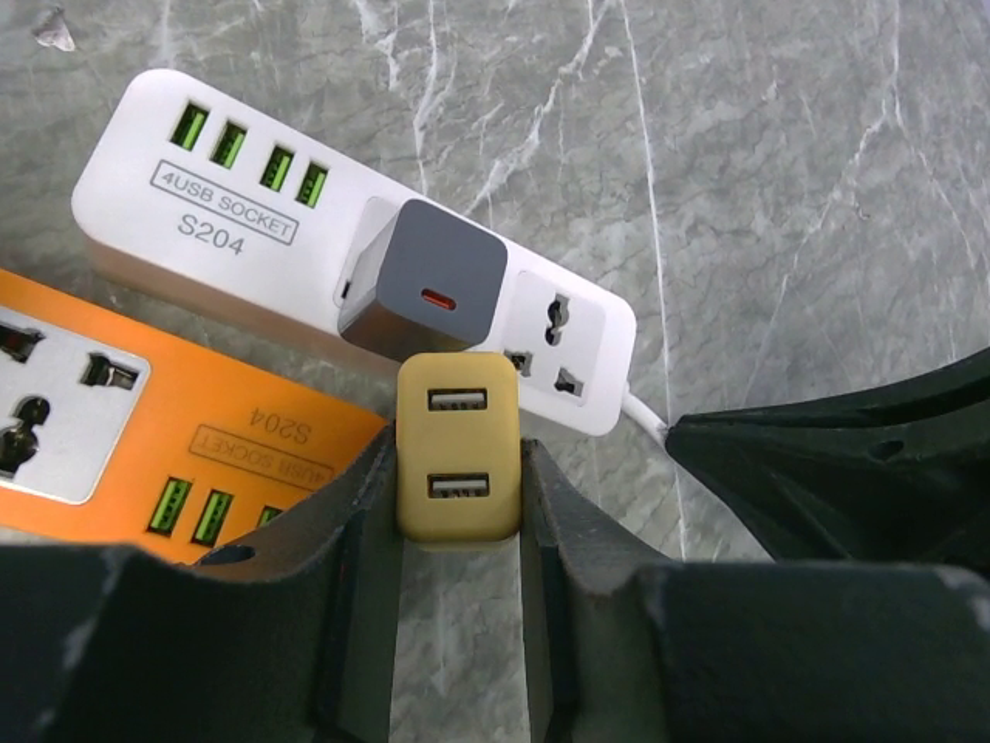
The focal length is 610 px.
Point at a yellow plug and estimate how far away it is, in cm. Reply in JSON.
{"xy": [458, 398], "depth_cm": 12.8}
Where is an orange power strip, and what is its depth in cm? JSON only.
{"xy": [146, 440], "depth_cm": 13.3}
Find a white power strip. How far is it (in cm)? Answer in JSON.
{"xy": [201, 215], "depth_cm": 14.5}
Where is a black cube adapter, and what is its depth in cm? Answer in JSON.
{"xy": [427, 277], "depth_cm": 13.4}
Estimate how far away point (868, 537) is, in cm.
17.1
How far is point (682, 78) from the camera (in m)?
0.280
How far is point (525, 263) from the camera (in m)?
0.186
